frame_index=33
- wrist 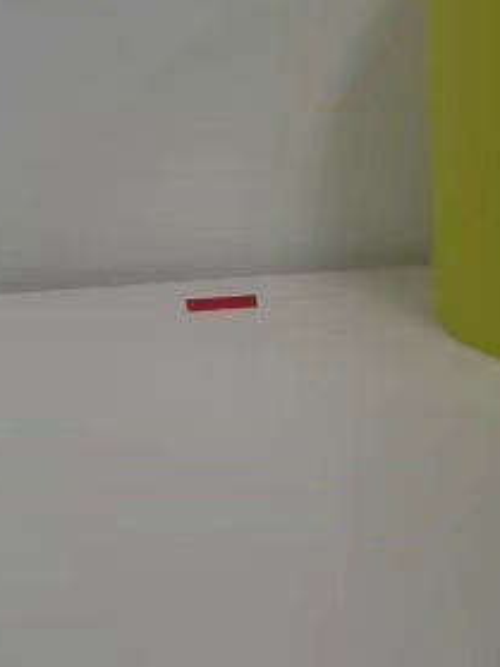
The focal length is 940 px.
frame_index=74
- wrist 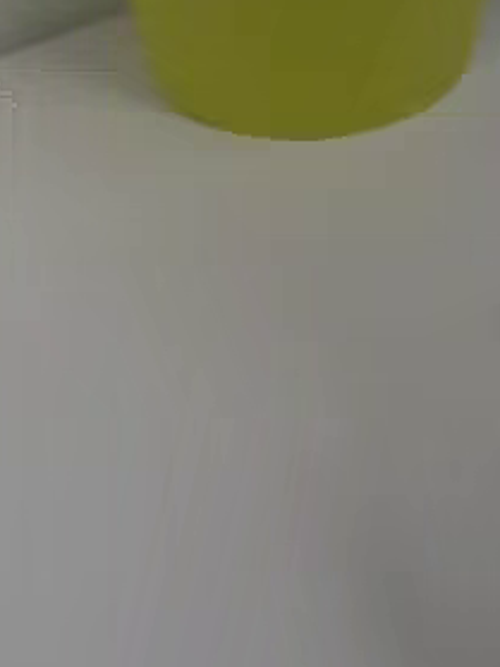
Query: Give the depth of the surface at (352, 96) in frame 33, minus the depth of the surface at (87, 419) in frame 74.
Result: 0.294 m
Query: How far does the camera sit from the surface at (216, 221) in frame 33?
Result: 0.644 m
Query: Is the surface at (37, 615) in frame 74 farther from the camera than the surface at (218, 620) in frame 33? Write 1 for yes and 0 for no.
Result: 0
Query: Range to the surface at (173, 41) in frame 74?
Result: 0.412 m
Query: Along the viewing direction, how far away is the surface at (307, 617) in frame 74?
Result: 0.261 m
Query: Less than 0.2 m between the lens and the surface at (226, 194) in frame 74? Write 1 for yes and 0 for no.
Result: 0
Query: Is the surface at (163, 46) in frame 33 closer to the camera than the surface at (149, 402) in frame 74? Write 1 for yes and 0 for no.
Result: 0
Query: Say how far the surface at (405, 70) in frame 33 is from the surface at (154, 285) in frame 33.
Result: 0.212 m
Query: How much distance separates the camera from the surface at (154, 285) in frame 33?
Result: 0.641 m
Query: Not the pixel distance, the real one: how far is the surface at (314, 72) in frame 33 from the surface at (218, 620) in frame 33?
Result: 0.376 m
